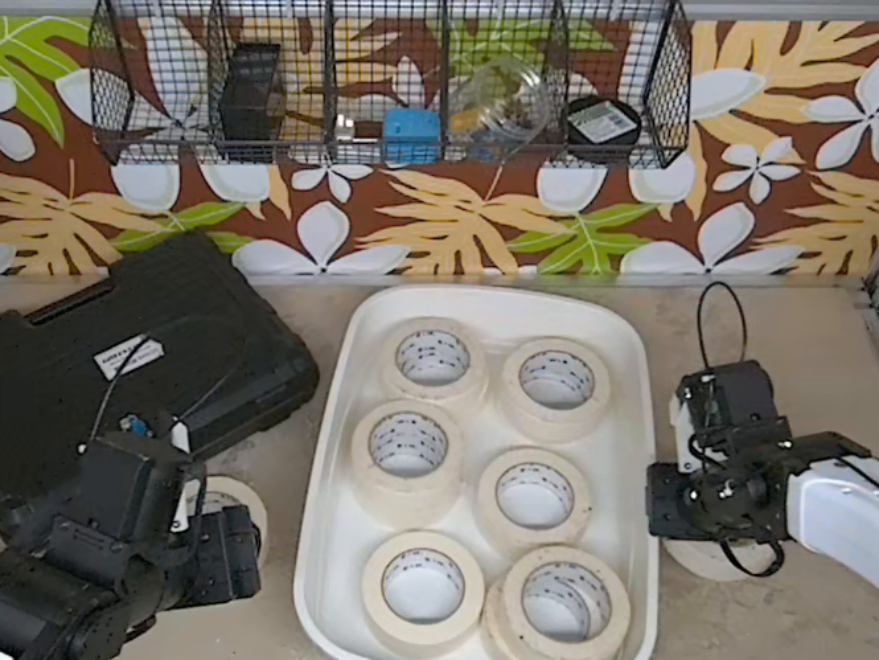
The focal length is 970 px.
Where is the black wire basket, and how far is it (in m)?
(582, 58), 1.004 m
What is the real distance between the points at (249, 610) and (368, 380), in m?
0.297
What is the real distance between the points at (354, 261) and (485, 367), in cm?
28.3
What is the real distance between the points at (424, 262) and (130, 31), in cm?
47.1
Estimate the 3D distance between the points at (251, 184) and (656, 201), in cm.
49.4
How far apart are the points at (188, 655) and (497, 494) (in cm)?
34.6
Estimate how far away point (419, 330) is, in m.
1.089
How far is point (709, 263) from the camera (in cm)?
127.3
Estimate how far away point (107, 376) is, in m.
1.046
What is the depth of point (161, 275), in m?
1.165
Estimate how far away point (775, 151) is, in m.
1.127
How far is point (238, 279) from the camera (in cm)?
114.3
